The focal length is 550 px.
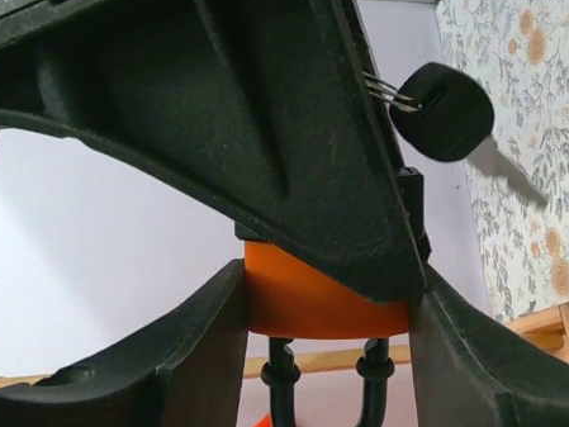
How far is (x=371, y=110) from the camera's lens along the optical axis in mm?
111

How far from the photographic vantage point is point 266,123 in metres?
0.117

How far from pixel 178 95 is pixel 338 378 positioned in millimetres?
633

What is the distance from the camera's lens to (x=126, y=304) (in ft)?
2.388

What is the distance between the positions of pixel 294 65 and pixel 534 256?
58.1 centimetres

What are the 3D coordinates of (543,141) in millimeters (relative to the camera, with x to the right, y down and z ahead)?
(292, -82, 586)

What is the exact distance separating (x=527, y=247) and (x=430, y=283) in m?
0.570

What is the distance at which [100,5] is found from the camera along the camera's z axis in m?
0.109

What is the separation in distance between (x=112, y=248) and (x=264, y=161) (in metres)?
0.672

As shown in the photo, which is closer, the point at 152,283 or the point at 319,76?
the point at 319,76

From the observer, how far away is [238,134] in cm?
11.9

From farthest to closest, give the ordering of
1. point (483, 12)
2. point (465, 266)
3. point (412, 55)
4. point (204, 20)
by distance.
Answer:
point (412, 55) → point (465, 266) → point (483, 12) → point (204, 20)

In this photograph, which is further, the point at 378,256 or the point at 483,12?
the point at 483,12

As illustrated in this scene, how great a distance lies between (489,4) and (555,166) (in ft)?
0.883

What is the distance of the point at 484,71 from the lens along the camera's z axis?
72.3cm

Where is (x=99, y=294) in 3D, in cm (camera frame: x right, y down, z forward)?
(-23.6, 10.4, 73.0)

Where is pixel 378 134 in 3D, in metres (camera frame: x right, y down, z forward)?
(0.020, -0.016, 0.111)

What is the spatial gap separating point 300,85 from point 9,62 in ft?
0.206

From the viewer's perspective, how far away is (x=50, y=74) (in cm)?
11.9

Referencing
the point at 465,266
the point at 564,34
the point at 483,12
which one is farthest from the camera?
the point at 465,266

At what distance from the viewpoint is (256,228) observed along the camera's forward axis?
4.79 inches

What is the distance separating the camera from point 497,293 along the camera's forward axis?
704 millimetres

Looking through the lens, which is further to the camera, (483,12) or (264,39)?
(483,12)
